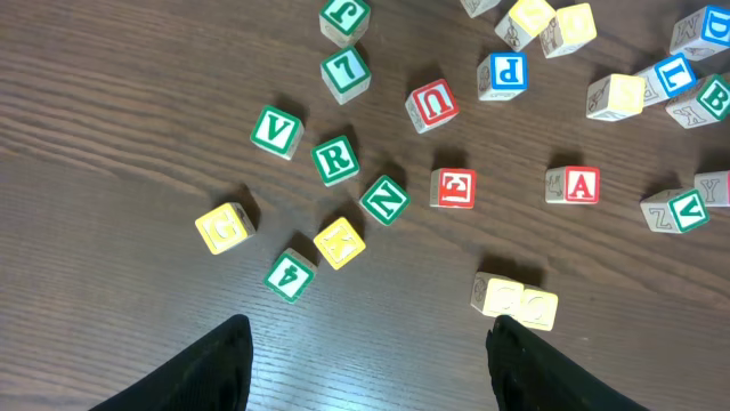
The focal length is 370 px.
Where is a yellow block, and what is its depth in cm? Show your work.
Position in the image: (576, 23)
Opposite edges: (560, 28), (594, 20)
Span in the image = √((594 - 560)² + (28 - 20)²) = 35 px
Actual span ≈ 2.9 cm
Distance from the camera = focal length × actual span / span in the image = 370 × 2.9 / 35 = 30.7 cm
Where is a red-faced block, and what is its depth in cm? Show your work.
Position in the image: (452, 180)
Opposite edges: (453, 169), (453, 207)
Span in the image = 207 - 169 = 38 px
Actual span ≈ 3.0 cm
Distance from the camera = focal length × actual span / span in the image = 370 × 3.0 / 38 = 29.2 cm
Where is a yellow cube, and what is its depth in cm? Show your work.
Position in the image: (538, 308)
Opposite edges: (521, 305), (556, 313)
Span in the image = √((556 - 521)² + (313 - 305)²) = 36 px
Actual span ≈ 2.9 cm
Distance from the camera = focal length × actual span / span in the image = 370 × 2.9 / 36 = 29.8 cm
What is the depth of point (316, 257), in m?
0.314
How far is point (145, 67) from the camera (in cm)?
30.6
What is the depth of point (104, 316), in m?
0.301
